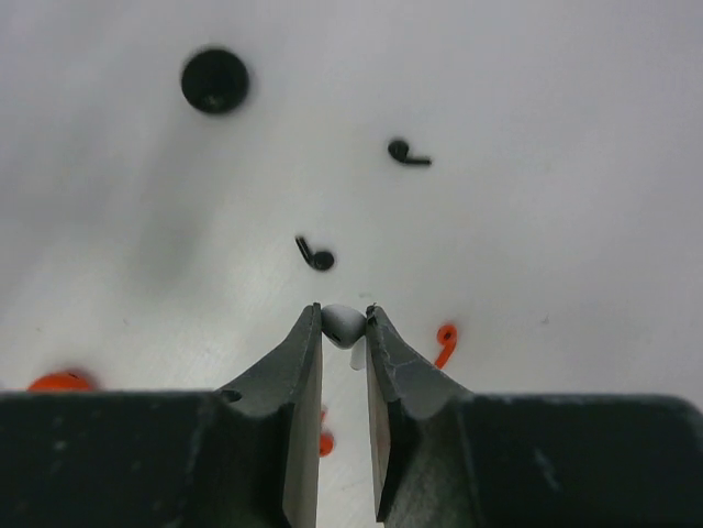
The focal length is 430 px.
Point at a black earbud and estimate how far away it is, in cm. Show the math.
Location: (399, 149)
Edge pixels: (390, 143), (421, 165)
Apparent span = √((421 − 390)² + (165 − 143)²) = 38 px
Physical span ≈ 2.6 cm
Depth = focal length × physical span / apparent span = 430 × 2.6 / 38 = 29.4 cm
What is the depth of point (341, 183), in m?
0.308
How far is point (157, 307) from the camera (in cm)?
31.1
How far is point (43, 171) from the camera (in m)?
0.322
